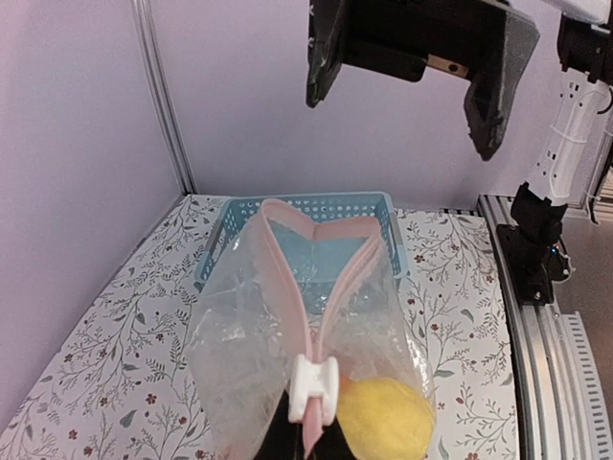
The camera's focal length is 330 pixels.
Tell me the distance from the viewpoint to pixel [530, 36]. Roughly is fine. about 12 cm
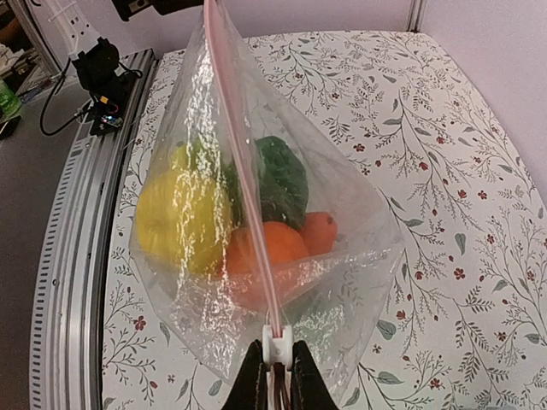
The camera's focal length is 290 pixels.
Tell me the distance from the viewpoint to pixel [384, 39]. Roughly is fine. about 60 cm
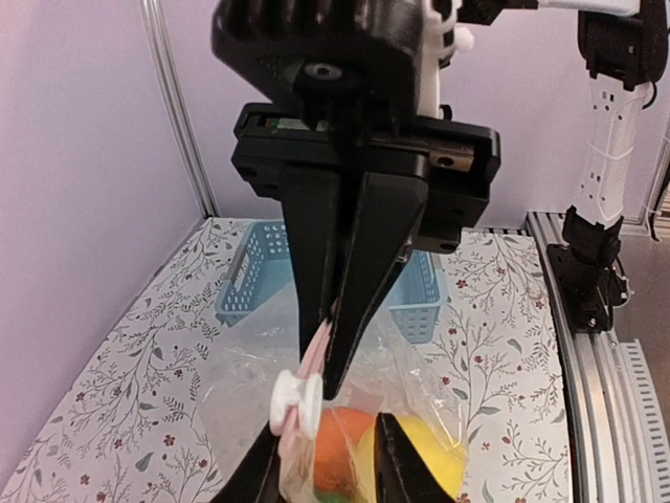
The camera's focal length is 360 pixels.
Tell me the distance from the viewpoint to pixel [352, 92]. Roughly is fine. about 7 cm
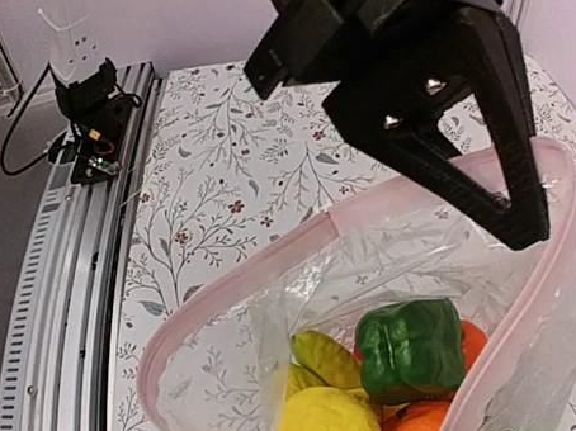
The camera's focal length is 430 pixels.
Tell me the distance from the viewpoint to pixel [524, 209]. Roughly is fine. about 13 cm
